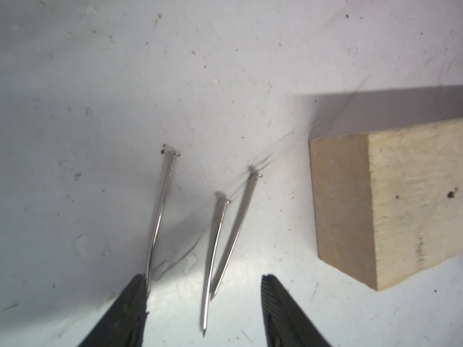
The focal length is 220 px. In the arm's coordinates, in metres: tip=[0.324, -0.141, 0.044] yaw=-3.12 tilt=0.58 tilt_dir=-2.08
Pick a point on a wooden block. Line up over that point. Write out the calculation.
Wooden block: at (417, 194)
Going straight down, the gripper lands at: (192, 261)
Error right in the picture ≈ 0.121 m
Error up in the picture ≈ 0.035 m
Picture right, in the arm's axes = (cos(yaw), sin(yaw)) = (cos(-3.12), sin(-3.12)) = (-1.000, -0.022)
Picture up, in the arm's axes = (-sin(yaw), cos(yaw)) = (0.022, -1.000)
Move = error right × picture right + error up × picture up = 0.121 × (-1.000, -0.022) + 0.035 × (0.022, -1.000) = (-0.120, -0.038) m
New position = tip + move = (0.324, -0.141) + (-0.120, -0.038) = (0.204, -0.179) m
Distance to move = √((-0.120)² + (-0.038)²) = 0.126 m
Lined up to begin with (within 0.02 m)? 0.126 ≥ 0.02, so no
